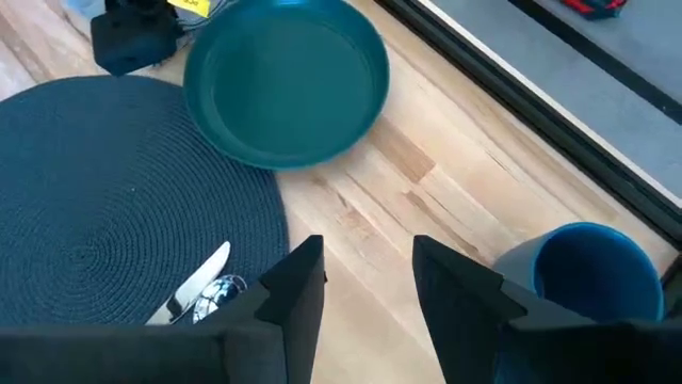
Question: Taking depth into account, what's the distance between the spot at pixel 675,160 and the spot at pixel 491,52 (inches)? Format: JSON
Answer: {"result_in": 52.5}

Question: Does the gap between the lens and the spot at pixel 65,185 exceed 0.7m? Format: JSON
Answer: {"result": false}

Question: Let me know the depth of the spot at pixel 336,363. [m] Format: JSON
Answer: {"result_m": 0.299}

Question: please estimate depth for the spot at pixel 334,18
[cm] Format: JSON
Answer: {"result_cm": 37.6}

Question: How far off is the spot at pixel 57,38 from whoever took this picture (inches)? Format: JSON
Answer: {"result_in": 15.3}

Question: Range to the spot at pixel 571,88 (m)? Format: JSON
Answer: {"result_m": 1.311}

